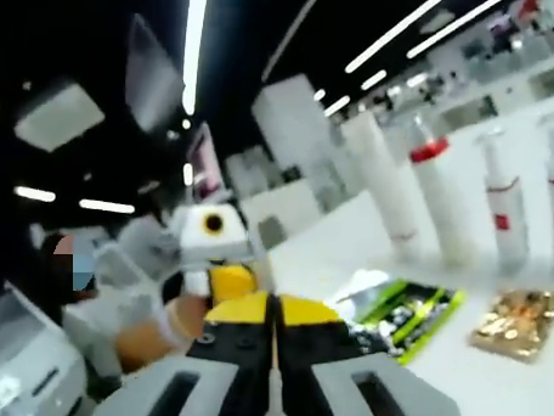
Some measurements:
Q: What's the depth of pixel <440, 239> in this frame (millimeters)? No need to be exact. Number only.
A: 232
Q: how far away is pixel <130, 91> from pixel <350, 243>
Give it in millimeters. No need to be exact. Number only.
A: 1161
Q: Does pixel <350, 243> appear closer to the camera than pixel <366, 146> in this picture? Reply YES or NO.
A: NO.
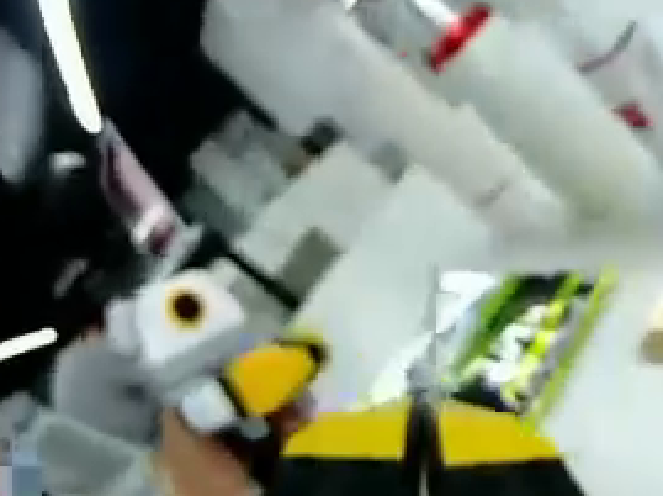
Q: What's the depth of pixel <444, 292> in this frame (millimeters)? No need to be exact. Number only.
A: 367
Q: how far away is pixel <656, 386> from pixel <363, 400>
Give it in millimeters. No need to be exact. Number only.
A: 232
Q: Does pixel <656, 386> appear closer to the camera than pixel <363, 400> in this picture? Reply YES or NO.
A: YES.
